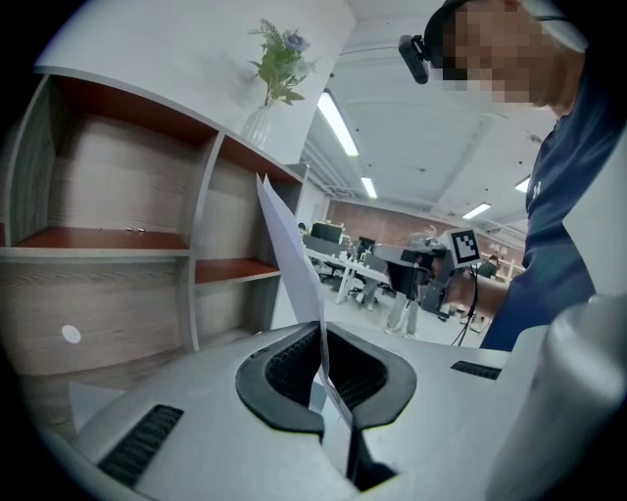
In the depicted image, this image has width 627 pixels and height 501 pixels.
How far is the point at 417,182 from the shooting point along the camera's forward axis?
280.8 centimetres

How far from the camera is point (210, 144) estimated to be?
19.0cm

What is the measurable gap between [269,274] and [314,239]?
225.9cm

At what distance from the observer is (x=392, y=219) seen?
4.293 metres

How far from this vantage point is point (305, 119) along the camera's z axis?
0.473m

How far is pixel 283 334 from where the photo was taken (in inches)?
3.38

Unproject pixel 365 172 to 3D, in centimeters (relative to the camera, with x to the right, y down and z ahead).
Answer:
(121.4, -190.4, 329.3)

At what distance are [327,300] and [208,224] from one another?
2430 millimetres

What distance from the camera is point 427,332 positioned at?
6.716ft

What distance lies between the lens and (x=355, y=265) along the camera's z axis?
2.295m

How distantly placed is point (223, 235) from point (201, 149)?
0.222 meters

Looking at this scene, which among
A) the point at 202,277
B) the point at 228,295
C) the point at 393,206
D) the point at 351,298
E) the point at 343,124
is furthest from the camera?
the point at 393,206

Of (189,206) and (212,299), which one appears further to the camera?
(212,299)

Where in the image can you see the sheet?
(290,246)

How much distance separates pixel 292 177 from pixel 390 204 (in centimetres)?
471.5

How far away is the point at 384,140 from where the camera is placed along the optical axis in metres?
1.942

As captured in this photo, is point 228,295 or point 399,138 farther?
point 399,138

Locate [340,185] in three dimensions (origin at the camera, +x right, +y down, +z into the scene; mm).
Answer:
(701, -1886, 4073)
